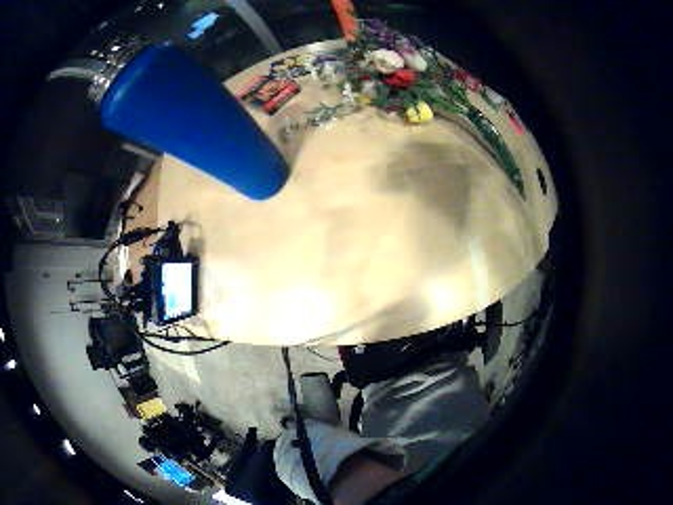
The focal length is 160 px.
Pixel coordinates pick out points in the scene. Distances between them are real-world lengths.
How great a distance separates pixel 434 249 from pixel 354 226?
12.8 cm

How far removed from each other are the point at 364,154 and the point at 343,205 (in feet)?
0.314

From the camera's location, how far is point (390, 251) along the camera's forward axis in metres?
0.216

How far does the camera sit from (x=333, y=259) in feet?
0.816

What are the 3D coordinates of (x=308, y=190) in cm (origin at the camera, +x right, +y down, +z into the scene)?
(3.3, -11.2, 26.2)

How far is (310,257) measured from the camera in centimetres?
26.3

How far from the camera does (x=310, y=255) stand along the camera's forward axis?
0.263 metres

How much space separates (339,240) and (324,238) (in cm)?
2.3

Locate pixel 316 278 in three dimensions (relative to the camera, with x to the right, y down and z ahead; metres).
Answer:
(0.045, 0.035, 0.259)

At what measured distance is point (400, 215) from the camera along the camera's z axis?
0.207 metres

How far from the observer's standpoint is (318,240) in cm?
25.7

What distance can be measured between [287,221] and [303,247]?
0.053m

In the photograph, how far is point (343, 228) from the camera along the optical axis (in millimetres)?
241

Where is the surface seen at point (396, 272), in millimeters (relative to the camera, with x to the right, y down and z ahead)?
(158, 22, 212)

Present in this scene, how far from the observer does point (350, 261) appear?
239mm

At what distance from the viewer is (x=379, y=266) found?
0.729ft

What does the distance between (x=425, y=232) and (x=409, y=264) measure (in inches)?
2.13
